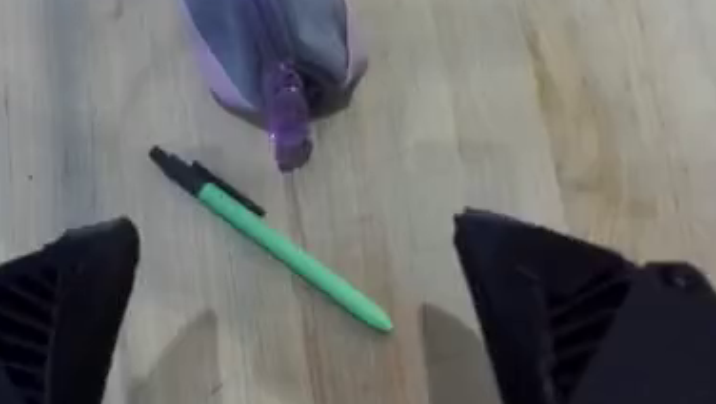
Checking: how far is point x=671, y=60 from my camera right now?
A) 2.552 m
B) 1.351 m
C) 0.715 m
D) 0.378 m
D
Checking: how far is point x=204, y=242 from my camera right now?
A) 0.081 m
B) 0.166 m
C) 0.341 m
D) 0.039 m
C
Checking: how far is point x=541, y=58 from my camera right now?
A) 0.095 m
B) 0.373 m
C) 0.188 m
B
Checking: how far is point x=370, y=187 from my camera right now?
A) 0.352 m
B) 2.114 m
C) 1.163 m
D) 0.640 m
A
